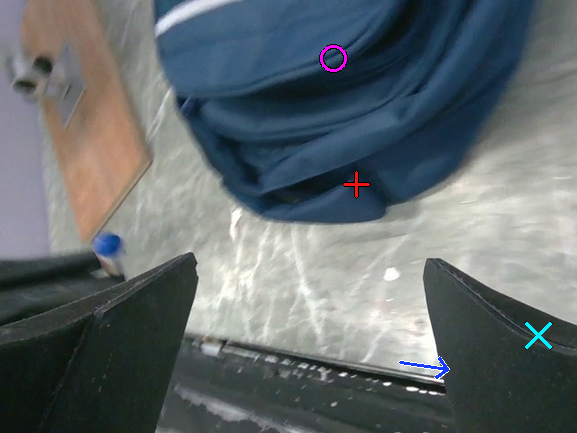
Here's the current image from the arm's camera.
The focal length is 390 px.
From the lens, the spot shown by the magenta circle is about 19 cm away.
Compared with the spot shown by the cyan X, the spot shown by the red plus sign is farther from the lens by 17 cm.
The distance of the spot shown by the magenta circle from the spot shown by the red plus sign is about 8 cm.
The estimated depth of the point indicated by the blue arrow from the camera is 12 cm.
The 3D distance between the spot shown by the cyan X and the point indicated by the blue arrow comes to 5 cm.
